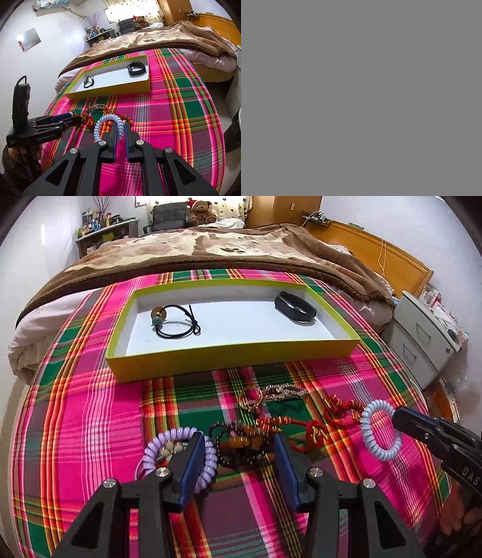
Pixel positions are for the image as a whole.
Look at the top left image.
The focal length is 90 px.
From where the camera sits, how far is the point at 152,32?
1064 mm

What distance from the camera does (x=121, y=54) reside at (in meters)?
0.54

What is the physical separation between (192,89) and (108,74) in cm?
27.4

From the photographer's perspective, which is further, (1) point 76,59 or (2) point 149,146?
(1) point 76,59

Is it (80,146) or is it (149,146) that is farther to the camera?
(80,146)

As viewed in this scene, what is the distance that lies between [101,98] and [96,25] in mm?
2903

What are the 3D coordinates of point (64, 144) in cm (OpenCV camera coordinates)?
(-13.4, 10.5, 17.7)

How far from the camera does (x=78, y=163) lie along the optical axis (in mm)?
59

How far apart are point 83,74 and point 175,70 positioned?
14.00 inches

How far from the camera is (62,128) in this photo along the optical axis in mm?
138

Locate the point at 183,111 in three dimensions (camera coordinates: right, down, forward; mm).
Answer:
(114, 19, 138)

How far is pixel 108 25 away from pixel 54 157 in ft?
9.70

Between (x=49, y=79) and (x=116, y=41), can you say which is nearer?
(x=116, y=41)

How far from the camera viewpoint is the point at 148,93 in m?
0.20

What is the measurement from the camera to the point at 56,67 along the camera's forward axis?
4.369ft

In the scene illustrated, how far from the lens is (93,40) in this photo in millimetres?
2155
